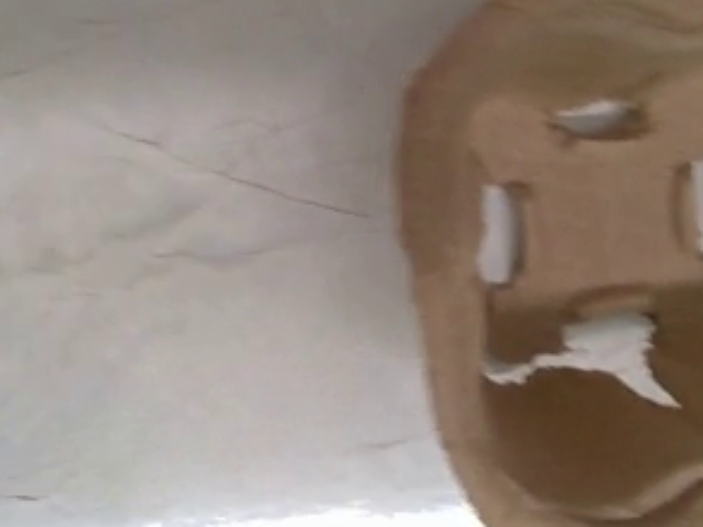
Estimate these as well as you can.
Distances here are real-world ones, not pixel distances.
[INFO] the point at column 362, row 468 to the point at column 164, row 338 dist: 5.0 cm
[INFO] the point at column 538, row 111 z distance from camera: 19.5 cm
[INFO] estimated 3D distance, the point at column 347, row 456 to the point at column 331, row 480: 0.6 cm
[INFO] the point at column 538, row 111 ↔ the point at column 364, row 434 distance: 7.7 cm
[INFO] camera-to-point at column 347, row 456 distance: 20.4 cm
